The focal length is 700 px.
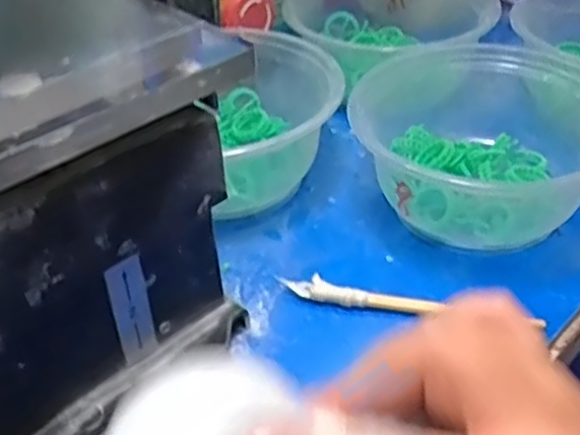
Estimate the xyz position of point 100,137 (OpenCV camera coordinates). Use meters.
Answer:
(-0.051, -0.021, 0.191)

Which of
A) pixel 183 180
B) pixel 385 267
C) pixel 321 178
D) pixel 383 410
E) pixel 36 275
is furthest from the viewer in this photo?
pixel 321 178

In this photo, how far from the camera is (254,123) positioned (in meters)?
0.402

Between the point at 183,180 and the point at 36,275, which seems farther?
the point at 183,180

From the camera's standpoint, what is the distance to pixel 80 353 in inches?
10.34

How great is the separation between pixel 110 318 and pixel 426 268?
6.15 inches

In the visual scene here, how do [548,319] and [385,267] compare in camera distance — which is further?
[385,267]

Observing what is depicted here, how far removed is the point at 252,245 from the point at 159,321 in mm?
87

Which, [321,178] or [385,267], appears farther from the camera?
[321,178]

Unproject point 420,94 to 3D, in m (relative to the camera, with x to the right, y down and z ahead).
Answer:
(0.076, -0.072, 0.406)

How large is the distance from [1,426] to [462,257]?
0.216 metres

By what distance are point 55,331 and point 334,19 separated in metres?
0.316

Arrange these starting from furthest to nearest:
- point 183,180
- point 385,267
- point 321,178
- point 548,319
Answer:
point 321,178, point 385,267, point 548,319, point 183,180

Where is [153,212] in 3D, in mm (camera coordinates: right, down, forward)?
(-48, -2, 252)

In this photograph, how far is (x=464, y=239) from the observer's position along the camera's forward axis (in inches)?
13.69

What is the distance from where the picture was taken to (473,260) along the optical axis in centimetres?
34.5

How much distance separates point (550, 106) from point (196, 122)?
22.6cm

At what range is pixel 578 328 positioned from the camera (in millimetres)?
317

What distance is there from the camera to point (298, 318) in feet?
1.051

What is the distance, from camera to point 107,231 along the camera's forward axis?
240 mm

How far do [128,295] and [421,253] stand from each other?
153 mm

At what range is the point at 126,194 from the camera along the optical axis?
0.781ft

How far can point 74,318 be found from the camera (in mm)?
252
